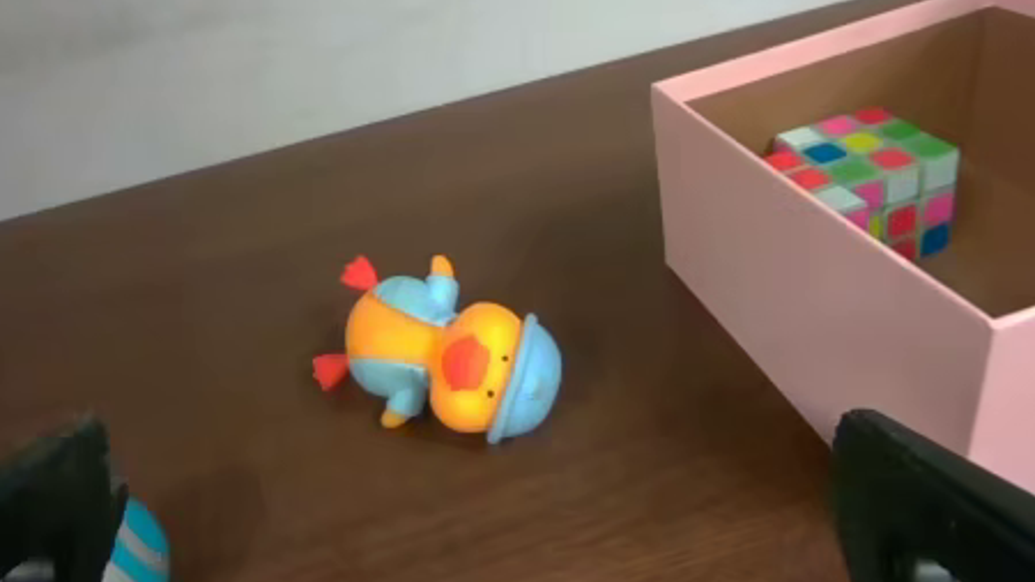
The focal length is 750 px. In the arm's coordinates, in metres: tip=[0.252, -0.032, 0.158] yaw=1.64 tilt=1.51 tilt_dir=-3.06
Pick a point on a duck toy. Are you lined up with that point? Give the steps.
Duck toy: pixel (470, 360)
Where the gripper would land if lowered vertically: below the image
Offset right in the image ≈ -0.028 m
Offset up in the image ≈ 0.155 m
Image right, in the arm's axes = (cos(yaw), sin(yaw)) = (cos(1.64), sin(1.64)) = (-0.069, 0.998)
Image up, in the arm's axes = (-sin(yaw), cos(yaw)) = (-0.998, -0.069)
Move = offset right * image right + offset up * image up = -0.028 * (-0.069, 0.998) + 0.155 * (-0.998, -0.069) = (-0.153, -0.039) m
Target = tip + move = (0.252, -0.032) + (-0.153, -0.039) = (0.099, -0.071) m
Distance to move = sqrt((-0.153)^2 + (-0.039)^2) = 0.158 m
Lined up (within 0.02 m)? 0.158 >= 0.02, so no
